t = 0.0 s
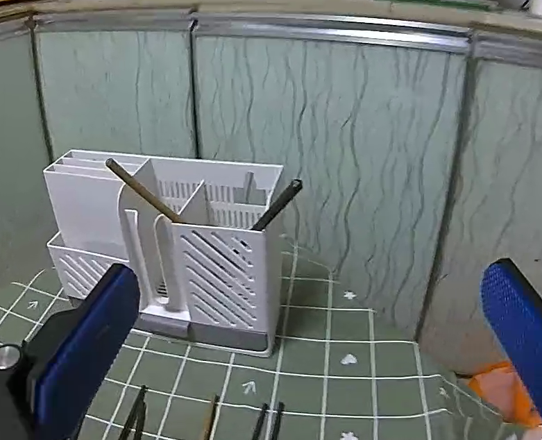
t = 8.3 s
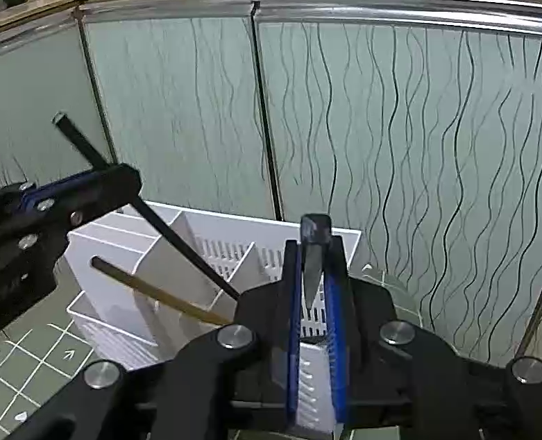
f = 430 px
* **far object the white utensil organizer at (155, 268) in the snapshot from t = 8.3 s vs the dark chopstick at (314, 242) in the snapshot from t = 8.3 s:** The white utensil organizer
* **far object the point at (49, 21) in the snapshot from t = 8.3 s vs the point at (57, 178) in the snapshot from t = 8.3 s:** The point at (57, 178) in the snapshot from t = 8.3 s
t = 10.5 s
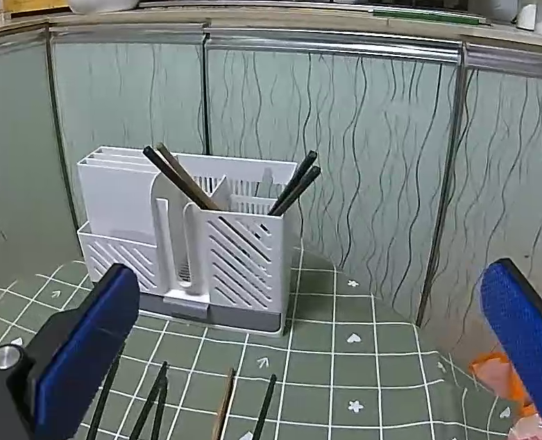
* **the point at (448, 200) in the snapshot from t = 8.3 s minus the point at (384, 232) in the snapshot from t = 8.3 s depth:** -95 millimeters
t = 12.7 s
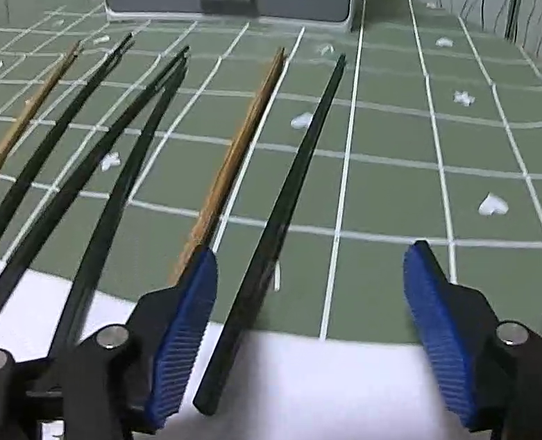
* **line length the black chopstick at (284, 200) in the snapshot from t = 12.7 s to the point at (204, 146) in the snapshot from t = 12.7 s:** 57 millimeters
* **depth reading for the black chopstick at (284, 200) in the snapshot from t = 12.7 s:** 192 millimeters
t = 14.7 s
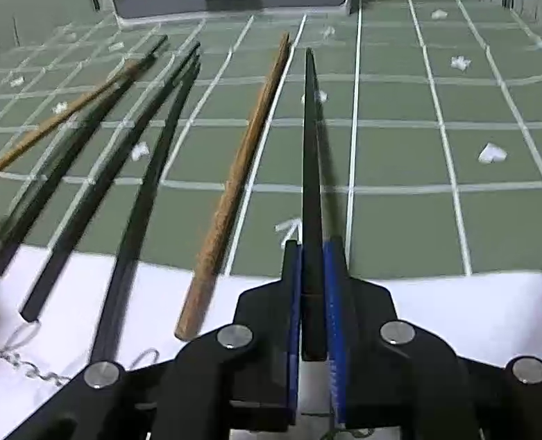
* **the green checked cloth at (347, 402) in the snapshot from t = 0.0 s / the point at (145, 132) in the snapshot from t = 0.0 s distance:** 630 millimeters
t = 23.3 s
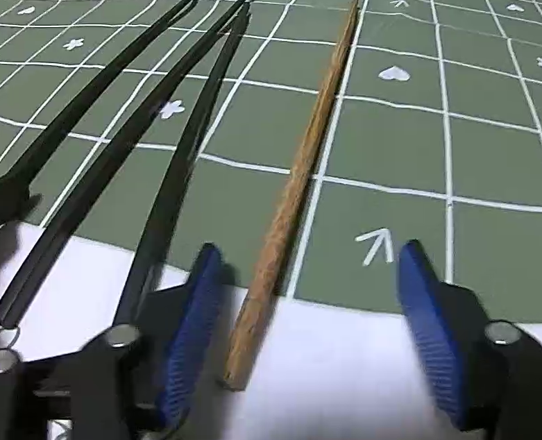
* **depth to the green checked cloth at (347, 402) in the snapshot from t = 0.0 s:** 388 millimeters
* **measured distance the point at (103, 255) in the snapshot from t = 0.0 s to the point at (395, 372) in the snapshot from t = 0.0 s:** 318 millimeters
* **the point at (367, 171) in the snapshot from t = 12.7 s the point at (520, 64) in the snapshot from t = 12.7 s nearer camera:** The point at (367, 171) in the snapshot from t = 12.7 s
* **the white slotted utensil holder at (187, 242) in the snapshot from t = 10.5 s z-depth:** 433 millimeters
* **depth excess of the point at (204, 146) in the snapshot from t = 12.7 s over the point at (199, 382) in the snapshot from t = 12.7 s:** 84 millimeters
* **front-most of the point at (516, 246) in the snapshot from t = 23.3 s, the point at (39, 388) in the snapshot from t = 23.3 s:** The point at (39, 388) in the snapshot from t = 23.3 s
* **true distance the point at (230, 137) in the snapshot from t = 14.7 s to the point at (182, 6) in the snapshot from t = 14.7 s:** 212 millimeters
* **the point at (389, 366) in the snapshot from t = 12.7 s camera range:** 135 millimeters
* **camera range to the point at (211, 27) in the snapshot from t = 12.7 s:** 334 millimeters
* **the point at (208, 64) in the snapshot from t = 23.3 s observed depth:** 206 millimeters
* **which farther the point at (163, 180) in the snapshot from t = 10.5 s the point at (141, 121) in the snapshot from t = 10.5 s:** The point at (141, 121) in the snapshot from t = 10.5 s
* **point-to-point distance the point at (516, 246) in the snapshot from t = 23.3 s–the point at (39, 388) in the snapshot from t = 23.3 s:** 145 millimeters
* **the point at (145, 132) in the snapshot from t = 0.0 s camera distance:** 806 millimeters
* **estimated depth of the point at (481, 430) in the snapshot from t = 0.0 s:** 350 millimeters
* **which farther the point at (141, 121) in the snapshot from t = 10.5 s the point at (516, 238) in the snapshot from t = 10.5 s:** The point at (141, 121) in the snapshot from t = 10.5 s
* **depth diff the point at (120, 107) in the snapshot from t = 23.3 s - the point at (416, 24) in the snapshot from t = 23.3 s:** -47 millimeters
